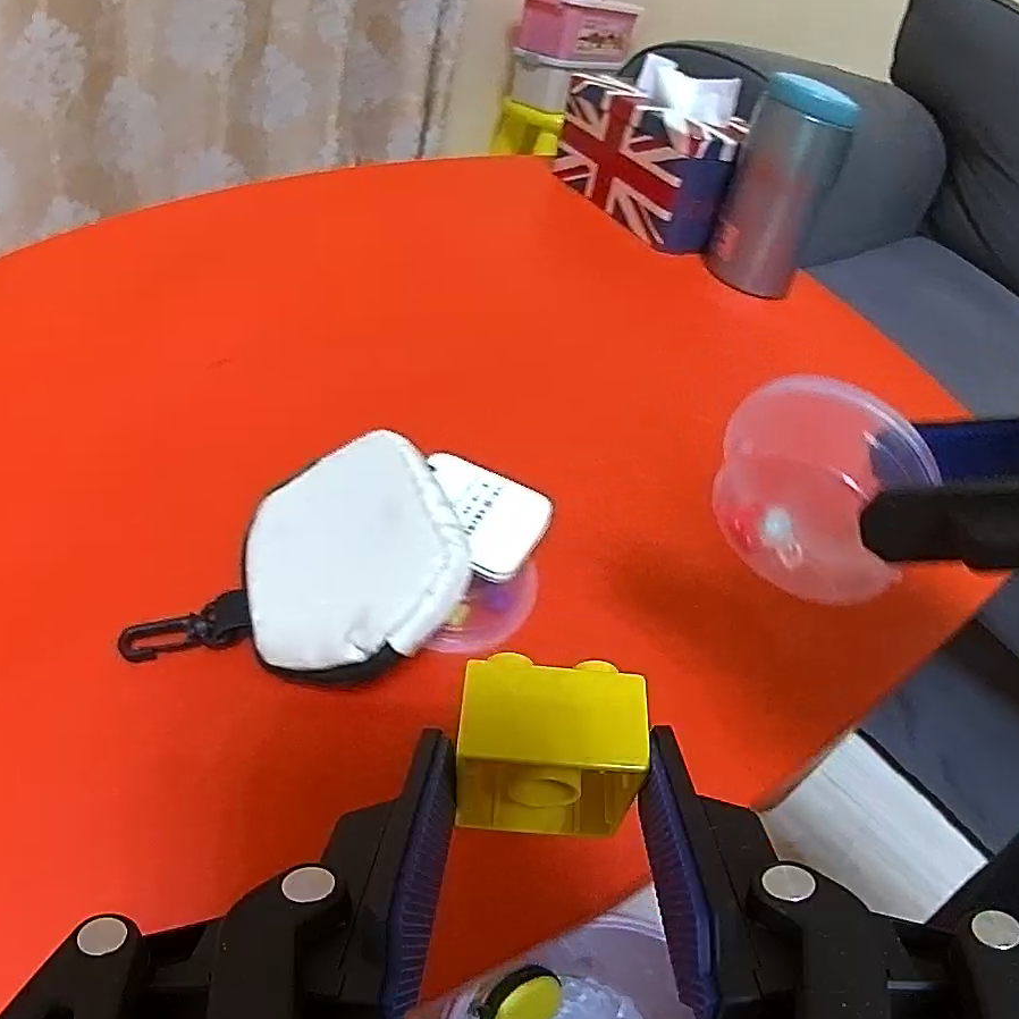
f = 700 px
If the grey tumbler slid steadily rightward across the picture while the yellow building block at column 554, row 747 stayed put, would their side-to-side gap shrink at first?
No
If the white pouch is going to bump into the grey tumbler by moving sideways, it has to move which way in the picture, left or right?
Right
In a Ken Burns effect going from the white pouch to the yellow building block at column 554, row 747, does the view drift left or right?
Right
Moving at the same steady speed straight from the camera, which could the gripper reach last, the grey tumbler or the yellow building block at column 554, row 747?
The grey tumbler
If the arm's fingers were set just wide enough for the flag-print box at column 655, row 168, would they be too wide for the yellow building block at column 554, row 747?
Yes
